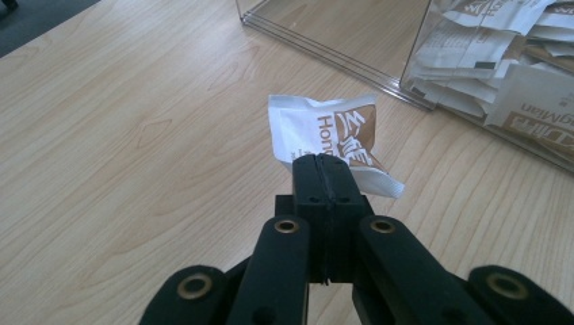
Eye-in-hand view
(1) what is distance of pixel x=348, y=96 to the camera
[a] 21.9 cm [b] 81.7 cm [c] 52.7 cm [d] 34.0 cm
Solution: a
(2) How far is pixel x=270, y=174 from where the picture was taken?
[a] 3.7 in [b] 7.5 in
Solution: b
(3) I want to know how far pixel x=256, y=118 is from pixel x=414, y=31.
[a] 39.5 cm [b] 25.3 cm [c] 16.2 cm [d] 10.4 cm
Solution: c
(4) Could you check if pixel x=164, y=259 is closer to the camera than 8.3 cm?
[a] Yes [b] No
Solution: b
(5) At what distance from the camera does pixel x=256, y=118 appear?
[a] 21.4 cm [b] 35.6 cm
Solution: a
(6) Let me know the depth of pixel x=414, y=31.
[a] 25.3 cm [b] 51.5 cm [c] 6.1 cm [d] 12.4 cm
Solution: a
